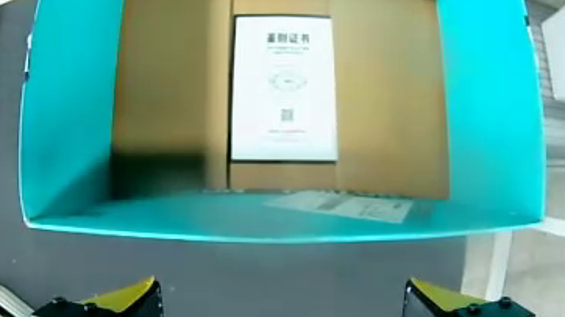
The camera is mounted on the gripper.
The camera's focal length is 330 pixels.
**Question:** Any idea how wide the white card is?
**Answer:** 10.9 centimeters

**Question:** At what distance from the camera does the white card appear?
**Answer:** 34.5 centimeters

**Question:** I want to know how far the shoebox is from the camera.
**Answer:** 24.0 centimeters

